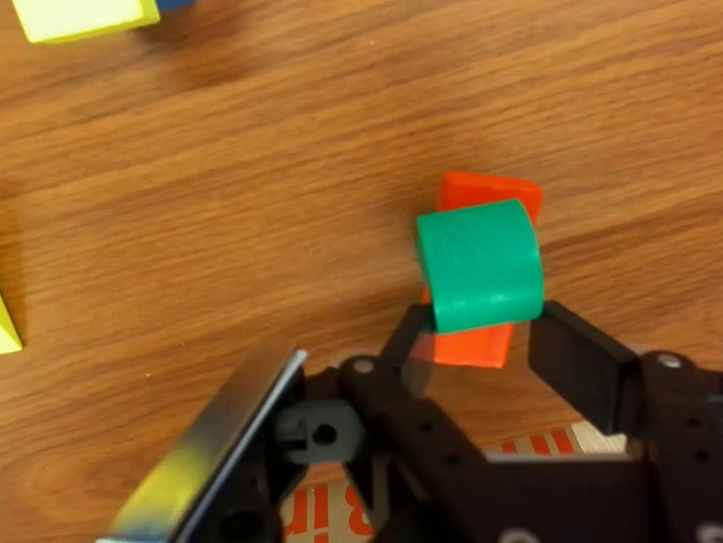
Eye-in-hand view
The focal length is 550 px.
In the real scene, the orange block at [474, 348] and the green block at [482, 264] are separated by 1.7 in, point to point.
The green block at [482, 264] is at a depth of 5.8 in.
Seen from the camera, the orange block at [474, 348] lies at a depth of 7.1 in.
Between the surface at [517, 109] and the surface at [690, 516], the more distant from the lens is the surface at [517, 109].
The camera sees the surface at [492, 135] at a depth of 8.1 in.
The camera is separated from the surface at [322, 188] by 8.5 in.
